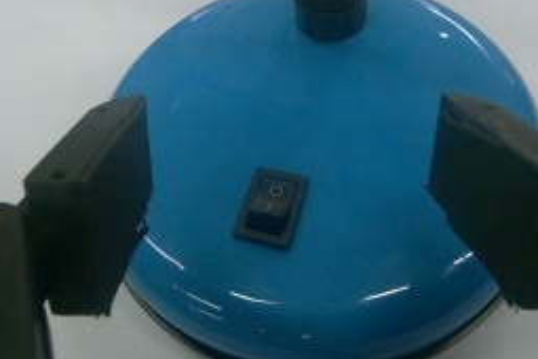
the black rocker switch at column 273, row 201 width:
14 millimetres
